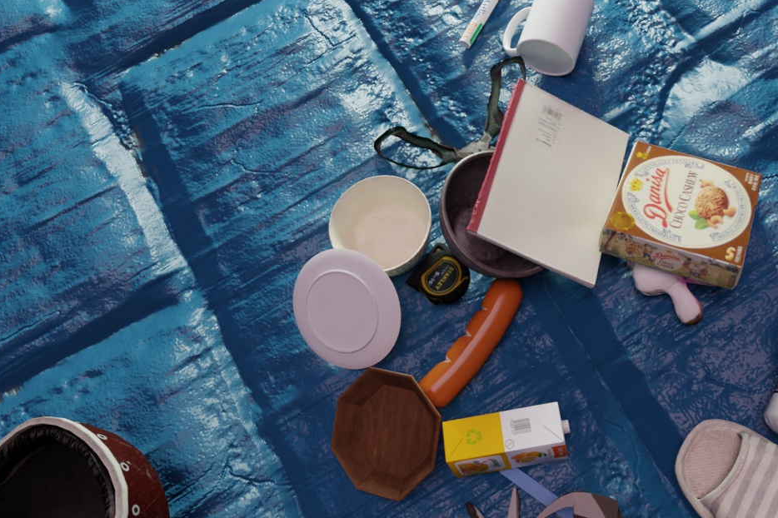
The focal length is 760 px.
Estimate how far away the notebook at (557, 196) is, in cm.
84.1
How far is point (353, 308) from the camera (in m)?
0.82
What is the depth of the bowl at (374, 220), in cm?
86.6
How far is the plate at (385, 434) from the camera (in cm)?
78.2
